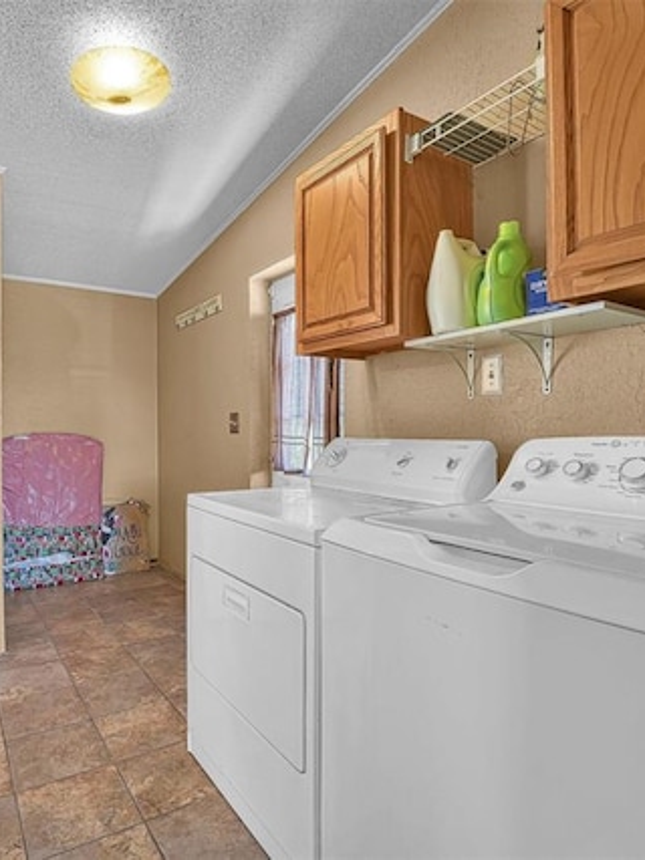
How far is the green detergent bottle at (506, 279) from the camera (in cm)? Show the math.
Edge pixels: (508, 220), (499, 323)
Actual size ≈ 26.9 cm
Size in the image = √((508 − 499)² + (323 − 220)²) = 103 px
Focal length ≈ 550 px
Depth = focal length × actual size ÷ size in the image = 550 × 26.9 ÷ 103 = 143.6 cm
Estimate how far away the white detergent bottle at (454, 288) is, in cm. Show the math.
Edge pixels: (451, 230), (437, 335)
Actual size ≈ 30.0 cm
Size in the image = √((451 − 437)² + (335 − 230)²) = 106 px
Depth = focal length × actual size ÷ size in the image = 550 × 30.0 ÷ 106 = 155.7 cm
